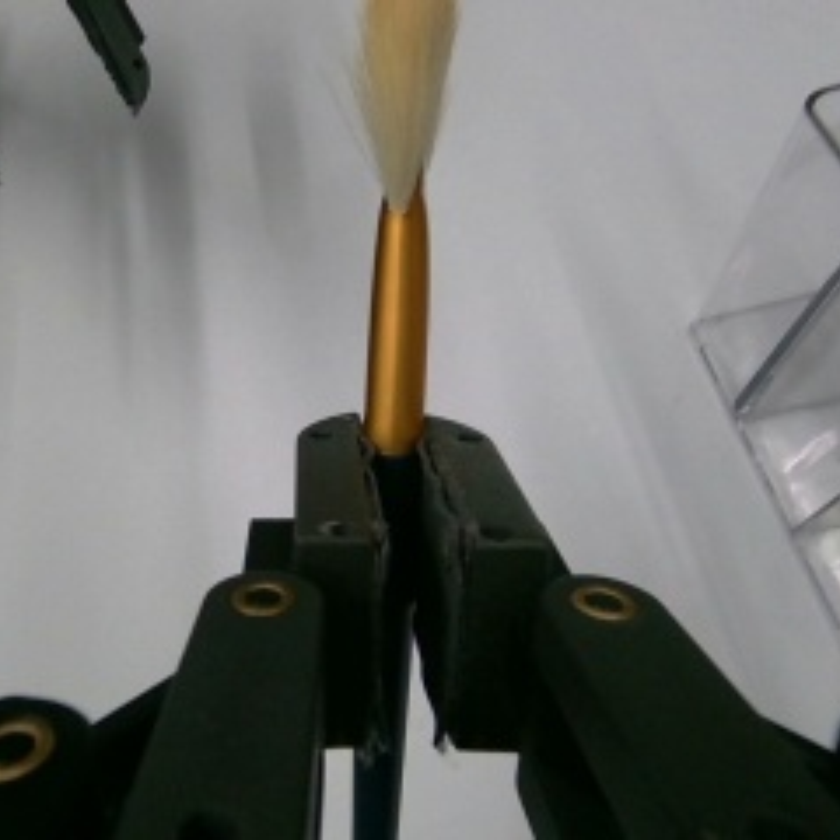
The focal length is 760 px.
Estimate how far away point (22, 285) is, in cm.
33.7
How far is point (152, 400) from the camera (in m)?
0.301
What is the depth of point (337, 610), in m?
0.075
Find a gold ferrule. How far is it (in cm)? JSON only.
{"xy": [400, 257], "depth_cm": 9.0}
